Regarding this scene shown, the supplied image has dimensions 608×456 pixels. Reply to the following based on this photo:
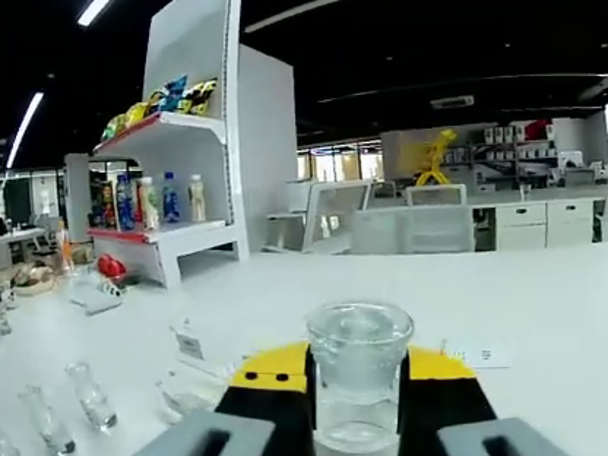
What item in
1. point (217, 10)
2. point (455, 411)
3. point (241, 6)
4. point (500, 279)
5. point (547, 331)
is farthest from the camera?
point (241, 6)

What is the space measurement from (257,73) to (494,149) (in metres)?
4.150

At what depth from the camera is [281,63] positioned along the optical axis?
343.1 cm

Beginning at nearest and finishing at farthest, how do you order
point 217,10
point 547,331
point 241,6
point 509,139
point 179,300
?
point 547,331
point 179,300
point 217,10
point 241,6
point 509,139

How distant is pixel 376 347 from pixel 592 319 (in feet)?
1.793

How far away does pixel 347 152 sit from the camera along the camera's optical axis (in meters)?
5.209

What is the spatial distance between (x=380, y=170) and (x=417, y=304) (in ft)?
15.280

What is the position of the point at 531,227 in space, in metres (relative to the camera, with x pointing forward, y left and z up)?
(1.776, -1.608, -0.032)

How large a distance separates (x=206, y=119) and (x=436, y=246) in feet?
3.059

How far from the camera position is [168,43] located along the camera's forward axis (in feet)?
4.144

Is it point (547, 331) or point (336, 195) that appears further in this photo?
point (336, 195)

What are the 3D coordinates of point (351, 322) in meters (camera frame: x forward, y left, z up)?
(0.108, -0.016, -0.035)

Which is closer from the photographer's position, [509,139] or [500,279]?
[500,279]

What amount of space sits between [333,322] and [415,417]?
4.9cm

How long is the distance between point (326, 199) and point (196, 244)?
0.715 m

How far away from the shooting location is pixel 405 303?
0.630 meters

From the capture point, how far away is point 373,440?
92 millimetres

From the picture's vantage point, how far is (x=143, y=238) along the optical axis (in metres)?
0.873

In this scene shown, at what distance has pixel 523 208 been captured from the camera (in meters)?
1.793

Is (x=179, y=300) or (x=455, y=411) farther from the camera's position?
(x=179, y=300)

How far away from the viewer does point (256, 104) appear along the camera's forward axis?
310.5 centimetres

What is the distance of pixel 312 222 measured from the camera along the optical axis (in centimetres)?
148.6

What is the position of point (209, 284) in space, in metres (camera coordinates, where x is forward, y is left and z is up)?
(0.926, 0.298, -0.177)
